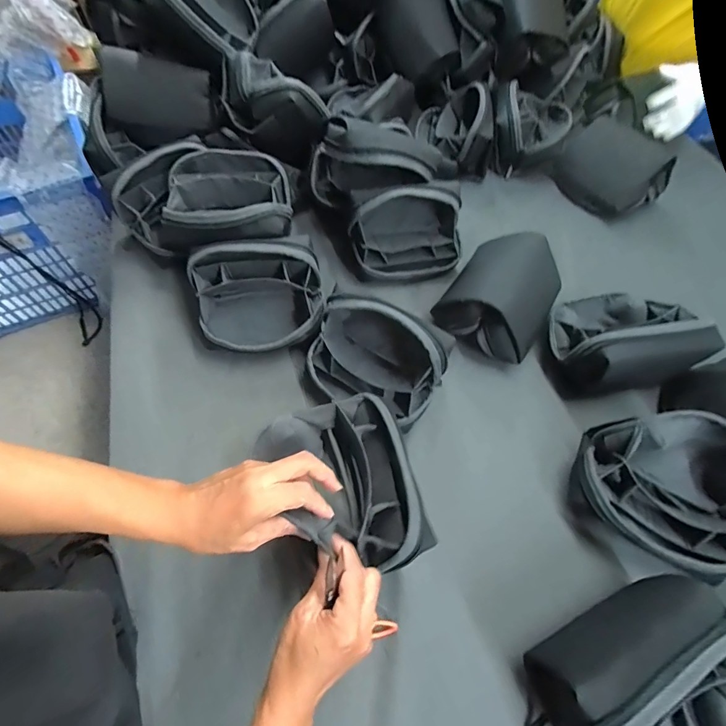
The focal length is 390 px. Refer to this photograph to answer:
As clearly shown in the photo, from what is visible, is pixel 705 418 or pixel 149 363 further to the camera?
pixel 149 363

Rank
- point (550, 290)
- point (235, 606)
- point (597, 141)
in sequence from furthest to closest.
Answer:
point (597, 141) → point (550, 290) → point (235, 606)

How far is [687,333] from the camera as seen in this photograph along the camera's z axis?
0.461m

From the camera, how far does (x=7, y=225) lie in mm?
1328

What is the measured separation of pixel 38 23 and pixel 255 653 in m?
2.698

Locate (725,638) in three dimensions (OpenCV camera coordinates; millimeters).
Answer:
(288, 219, 308)

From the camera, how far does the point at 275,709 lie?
27.3cm

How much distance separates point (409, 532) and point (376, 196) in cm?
41.9

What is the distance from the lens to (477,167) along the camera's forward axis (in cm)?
76.5

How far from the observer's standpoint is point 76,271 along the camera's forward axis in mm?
1555

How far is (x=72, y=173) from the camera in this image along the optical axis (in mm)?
1245

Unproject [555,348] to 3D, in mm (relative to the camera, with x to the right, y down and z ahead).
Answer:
(269, -20, 543)

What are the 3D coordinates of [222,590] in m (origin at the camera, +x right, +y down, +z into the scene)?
(-0.157, 0.254, 0.432)

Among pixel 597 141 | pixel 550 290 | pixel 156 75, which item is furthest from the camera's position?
pixel 597 141

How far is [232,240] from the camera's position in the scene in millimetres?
512

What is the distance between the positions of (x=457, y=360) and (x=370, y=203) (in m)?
0.257

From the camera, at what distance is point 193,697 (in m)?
0.381

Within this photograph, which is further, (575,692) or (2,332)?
(2,332)

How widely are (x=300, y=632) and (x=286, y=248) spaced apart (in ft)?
1.351

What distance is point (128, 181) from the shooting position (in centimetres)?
56.6

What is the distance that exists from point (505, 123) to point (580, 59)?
0.899 ft

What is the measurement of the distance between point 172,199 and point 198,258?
0.117 m

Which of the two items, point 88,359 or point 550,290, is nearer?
point 550,290
